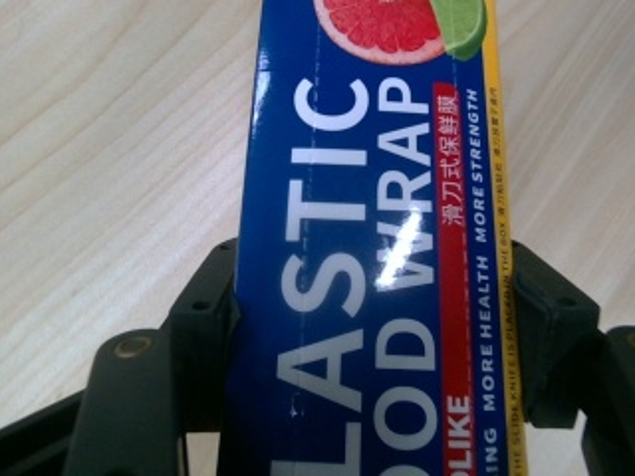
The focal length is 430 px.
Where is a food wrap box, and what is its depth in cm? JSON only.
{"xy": [374, 375], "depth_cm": 7.7}
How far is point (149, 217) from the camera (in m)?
0.17
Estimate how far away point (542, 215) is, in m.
0.20
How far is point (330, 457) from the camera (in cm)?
7.3
